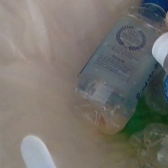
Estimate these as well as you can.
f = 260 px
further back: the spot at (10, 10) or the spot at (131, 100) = The spot at (131, 100).
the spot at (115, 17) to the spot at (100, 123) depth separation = 2.1in.
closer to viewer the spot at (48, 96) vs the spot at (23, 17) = The spot at (23, 17).
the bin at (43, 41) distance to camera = 8.9in.
